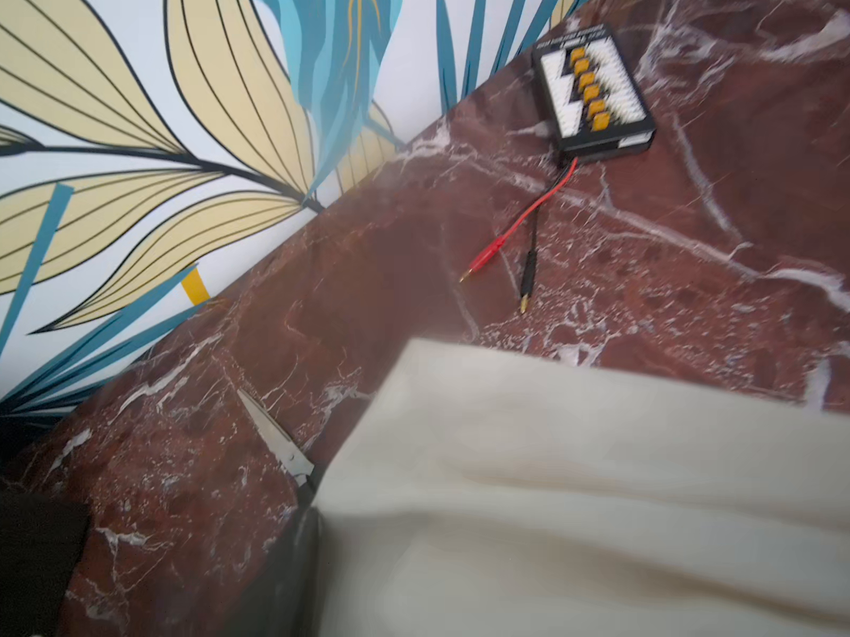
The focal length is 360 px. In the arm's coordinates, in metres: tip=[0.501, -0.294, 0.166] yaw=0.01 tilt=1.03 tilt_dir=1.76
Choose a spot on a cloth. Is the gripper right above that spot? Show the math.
Cloth: pixel (467, 506)
Going straight down, the gripper lands at: (447, 533)
Error right in the picture ≈ 0.014 m
Error up in the picture ≈ 0.013 m
Picture right, in the arm's axes = (cos(yaw), sin(yaw)) = (cos(0.01), sin(0.01)) = (1.000, 0.010)
Picture up, in the arm's axes = (-sin(yaw), cos(yaw)) = (-0.010, 1.000)
Move = error right × picture right + error up × picture up = 0.014 × (1.000, 0.010) + 0.013 × (-0.010, 1.000) = (0.014, 0.013) m
Target = tip + move = (0.501, -0.294) + (0.014, 0.013) = (0.515, -0.281) m
Distance to move = √(0.014² + 0.013²) = 0.019 m
Lined up (within 0.02 m)? 0.019 < 0.02, so yes
